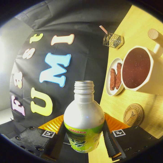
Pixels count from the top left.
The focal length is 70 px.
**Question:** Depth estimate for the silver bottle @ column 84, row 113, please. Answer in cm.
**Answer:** 8.7 cm

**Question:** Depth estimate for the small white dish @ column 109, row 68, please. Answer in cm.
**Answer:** 40.3 cm

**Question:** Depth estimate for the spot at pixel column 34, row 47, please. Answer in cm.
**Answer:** 69.8 cm

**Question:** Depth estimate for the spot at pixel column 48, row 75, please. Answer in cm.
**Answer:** 65.1 cm

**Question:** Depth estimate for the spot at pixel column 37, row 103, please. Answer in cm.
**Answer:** 64.8 cm

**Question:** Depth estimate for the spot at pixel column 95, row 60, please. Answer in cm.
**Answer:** 63.3 cm

